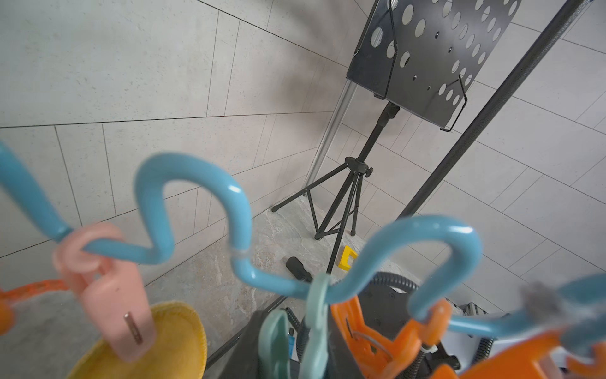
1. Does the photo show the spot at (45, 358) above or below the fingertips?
below
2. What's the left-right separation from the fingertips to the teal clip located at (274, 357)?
left by 6 mm
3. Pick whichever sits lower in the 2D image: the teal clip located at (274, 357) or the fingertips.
the teal clip located at (274, 357)
